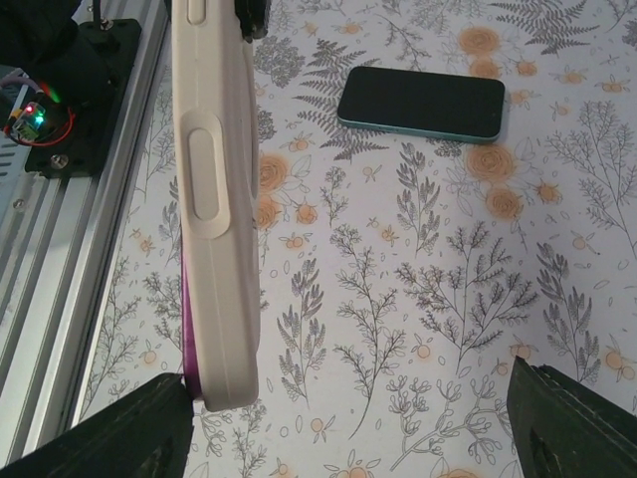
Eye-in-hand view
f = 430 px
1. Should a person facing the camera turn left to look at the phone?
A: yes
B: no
A
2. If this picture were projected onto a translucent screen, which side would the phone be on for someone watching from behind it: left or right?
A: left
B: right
A
